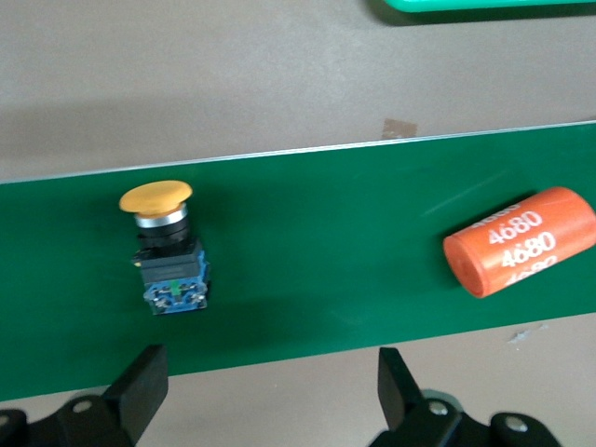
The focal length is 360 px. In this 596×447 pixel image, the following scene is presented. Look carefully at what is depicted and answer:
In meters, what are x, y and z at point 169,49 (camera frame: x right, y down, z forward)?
(-0.098, -0.131, 0.268)

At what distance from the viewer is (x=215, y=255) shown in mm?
241

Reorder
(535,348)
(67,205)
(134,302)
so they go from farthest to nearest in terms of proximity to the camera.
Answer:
(535,348) > (134,302) > (67,205)

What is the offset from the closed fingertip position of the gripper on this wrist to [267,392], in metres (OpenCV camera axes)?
(-0.021, 0.105, 0.188)

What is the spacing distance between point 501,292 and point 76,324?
0.306 metres

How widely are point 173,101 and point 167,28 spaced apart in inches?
2.01

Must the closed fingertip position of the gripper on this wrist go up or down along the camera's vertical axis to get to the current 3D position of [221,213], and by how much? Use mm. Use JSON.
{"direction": "up", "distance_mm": 67}

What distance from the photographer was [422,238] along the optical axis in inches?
9.98

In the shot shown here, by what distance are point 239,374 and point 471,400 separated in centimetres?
25.0

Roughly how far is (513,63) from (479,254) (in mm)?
181

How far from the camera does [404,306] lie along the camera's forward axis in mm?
265

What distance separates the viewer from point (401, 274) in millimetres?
259

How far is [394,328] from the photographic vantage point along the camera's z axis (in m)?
0.268

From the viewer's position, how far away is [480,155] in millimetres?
243

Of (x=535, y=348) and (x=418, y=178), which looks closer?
(x=418, y=178)

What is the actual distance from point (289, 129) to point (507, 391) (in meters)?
0.360

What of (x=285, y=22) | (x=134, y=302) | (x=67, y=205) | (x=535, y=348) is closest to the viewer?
(x=67, y=205)

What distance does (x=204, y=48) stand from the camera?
0.270 m

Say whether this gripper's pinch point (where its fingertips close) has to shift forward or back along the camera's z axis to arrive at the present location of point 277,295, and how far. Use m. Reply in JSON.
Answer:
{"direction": "forward", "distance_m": 0.089}

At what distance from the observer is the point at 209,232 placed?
237 millimetres

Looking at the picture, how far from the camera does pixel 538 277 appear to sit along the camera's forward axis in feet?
0.891

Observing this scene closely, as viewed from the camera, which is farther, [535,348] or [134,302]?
[535,348]

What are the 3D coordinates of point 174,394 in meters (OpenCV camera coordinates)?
(-0.120, 0.162, 0.342)

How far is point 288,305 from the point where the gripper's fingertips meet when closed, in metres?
0.092

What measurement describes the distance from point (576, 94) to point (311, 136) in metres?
0.236

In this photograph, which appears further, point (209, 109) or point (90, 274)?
point (209, 109)

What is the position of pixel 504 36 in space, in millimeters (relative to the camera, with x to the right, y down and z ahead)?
(167, -154, 292)
